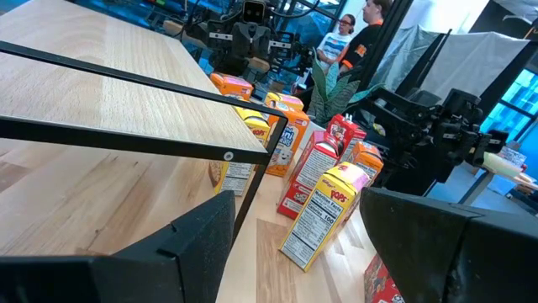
Q1. Left or right: which way must the jaws travel to line up with the red box at (318, 160)? Tell me briefly.
A1. Hmm, right.

Q2. The orange box at (298, 118) sits on which side of the fingers, left or right? Tell me briefly.
A2. Right, no doubt.

Q3. Given the gripper's current pointing direction, how far ahead of the fingertips is the orange box at (298, 118), in cm? Tell me briefly.
A3. The orange box at (298, 118): 34.8 cm.

Q4. If the gripper moves 40 cm in the direction it points, is it still short of the red box at (318, 160), or not?
A4. Nope.

